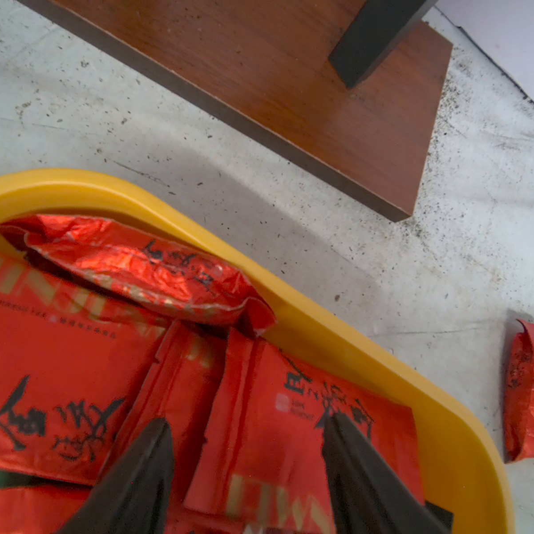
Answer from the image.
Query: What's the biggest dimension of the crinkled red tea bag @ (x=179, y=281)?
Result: approx. 9.4cm
